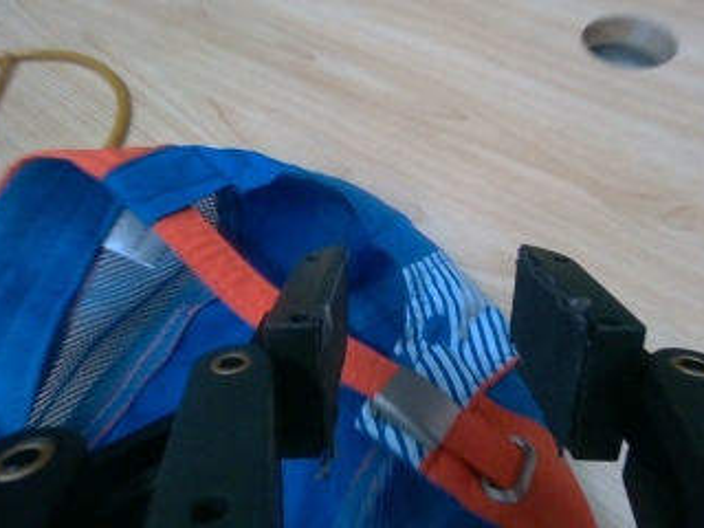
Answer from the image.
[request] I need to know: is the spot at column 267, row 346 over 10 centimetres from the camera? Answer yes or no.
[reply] No.
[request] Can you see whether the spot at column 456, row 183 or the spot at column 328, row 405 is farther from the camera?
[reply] The spot at column 456, row 183.
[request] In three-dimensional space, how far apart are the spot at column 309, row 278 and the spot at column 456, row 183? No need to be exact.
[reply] About 14 centimetres.
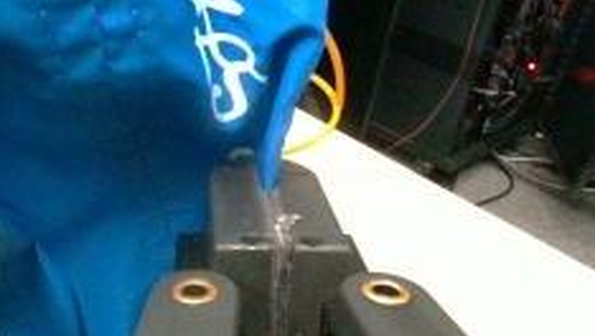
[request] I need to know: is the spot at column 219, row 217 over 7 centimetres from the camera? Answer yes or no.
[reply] Yes.
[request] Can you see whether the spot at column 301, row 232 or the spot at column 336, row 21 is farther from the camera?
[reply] The spot at column 336, row 21.
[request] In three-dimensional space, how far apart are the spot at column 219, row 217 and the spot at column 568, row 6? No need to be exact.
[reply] About 215 centimetres.
